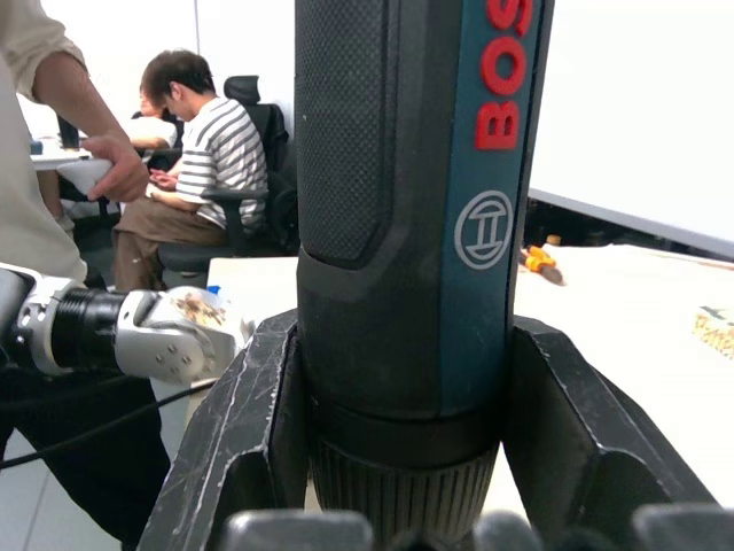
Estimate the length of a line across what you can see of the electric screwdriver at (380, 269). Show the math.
Real size ≈ 3.3 cm
Opposite edges: (298, 268), (515, 271)
Apparent size = √((515 − 298)² + (271 − 268)²) = 217 px
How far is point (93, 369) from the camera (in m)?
0.294
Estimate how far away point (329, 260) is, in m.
0.067
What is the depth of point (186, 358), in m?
0.290
